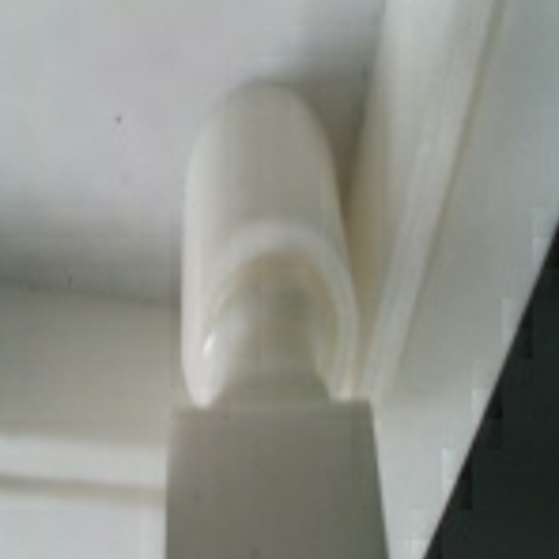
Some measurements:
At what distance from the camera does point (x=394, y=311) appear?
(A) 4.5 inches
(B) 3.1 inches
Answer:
A
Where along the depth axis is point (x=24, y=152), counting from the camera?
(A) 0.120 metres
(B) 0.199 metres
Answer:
A
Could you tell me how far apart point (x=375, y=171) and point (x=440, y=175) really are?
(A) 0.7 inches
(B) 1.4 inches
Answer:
A
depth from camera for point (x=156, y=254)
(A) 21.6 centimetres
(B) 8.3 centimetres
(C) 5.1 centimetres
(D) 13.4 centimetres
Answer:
D
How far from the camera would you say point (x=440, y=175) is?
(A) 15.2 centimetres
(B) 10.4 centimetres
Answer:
B
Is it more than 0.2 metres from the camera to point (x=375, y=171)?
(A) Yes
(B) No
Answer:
B
